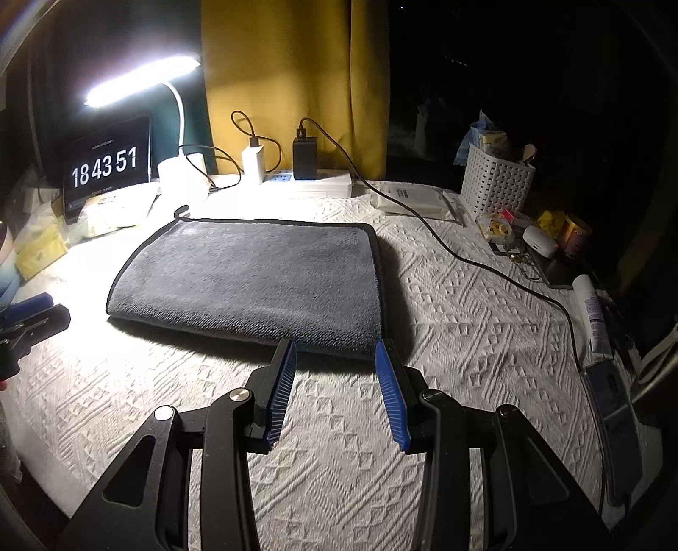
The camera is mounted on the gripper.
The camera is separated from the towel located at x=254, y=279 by 254 millimetres.
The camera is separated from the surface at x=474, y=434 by 63 millimetres.
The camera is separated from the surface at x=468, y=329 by 228 millimetres.
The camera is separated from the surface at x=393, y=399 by 84 millimetres.
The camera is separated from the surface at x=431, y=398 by 75 millimetres.
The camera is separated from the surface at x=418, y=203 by 371 millimetres.
